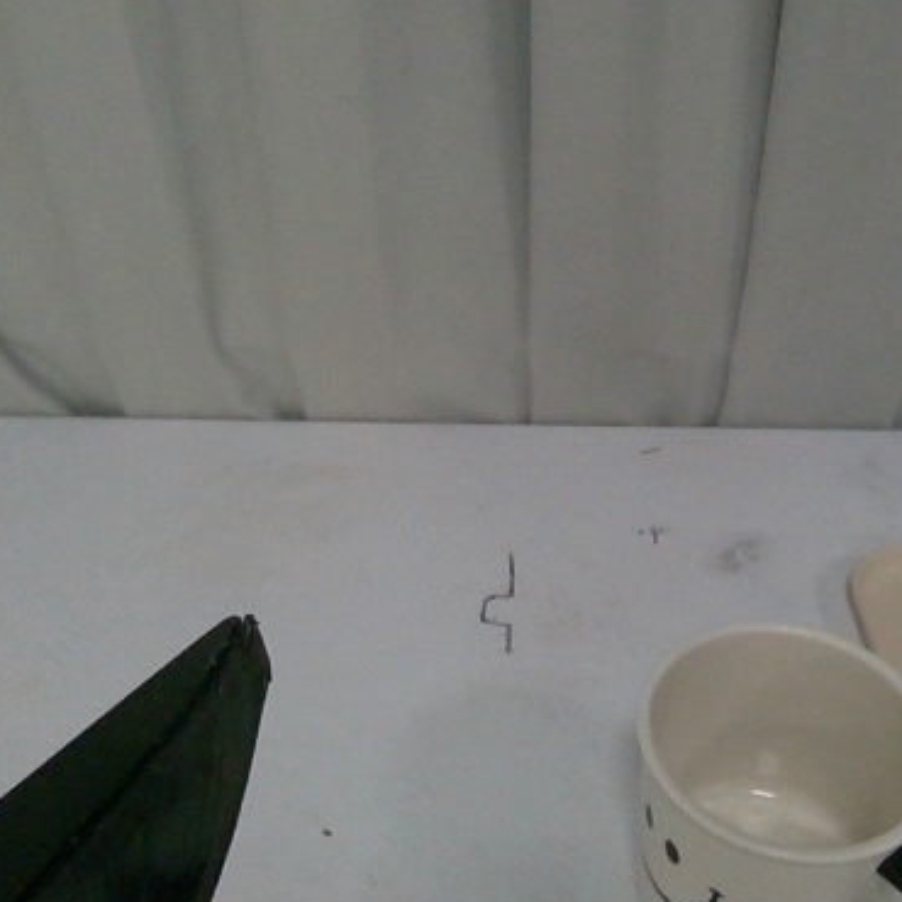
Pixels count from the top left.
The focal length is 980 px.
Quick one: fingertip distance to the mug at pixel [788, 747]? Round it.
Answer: 30 cm in a straight line.
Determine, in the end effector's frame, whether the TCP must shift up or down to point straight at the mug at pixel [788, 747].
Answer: It's down.
